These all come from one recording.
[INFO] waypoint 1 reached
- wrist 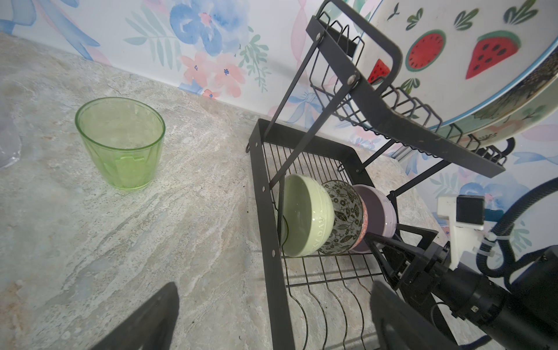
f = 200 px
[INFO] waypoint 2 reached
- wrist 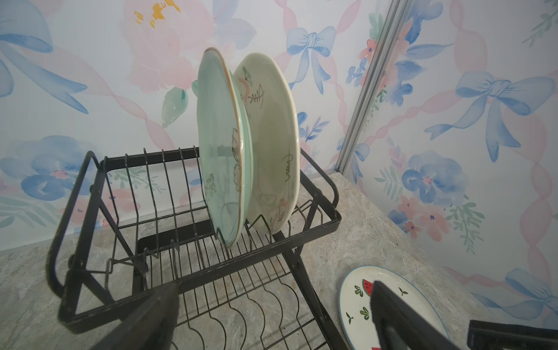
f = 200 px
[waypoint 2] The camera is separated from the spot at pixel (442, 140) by 499 mm.
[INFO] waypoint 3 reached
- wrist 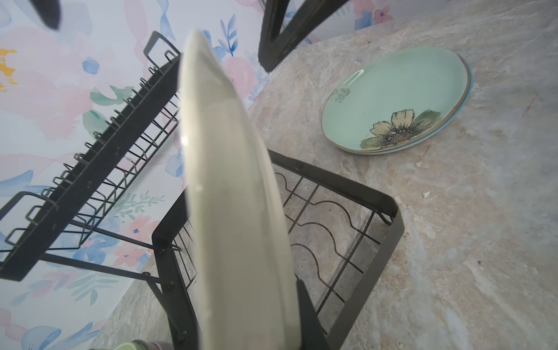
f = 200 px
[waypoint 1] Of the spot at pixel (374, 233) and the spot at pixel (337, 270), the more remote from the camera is the spot at pixel (337, 270).
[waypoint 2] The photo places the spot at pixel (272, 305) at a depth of 366 mm.
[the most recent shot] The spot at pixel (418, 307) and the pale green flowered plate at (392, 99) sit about 272 mm from each other.
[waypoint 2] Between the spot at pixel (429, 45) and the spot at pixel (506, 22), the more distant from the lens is the spot at pixel (429, 45).
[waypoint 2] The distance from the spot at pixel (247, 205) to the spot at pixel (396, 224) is 593 mm.
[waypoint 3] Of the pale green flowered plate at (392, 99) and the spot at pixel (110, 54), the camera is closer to the pale green flowered plate at (392, 99).
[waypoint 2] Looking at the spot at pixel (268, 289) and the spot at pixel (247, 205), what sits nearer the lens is the spot at pixel (247, 205).
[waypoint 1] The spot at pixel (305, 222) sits 279 mm from the camera.
